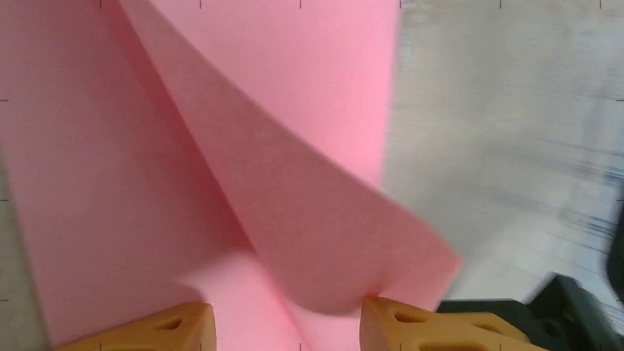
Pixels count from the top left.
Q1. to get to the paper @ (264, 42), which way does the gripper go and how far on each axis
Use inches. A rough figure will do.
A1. 0 inches left; 2 inches up; 1 inch forward

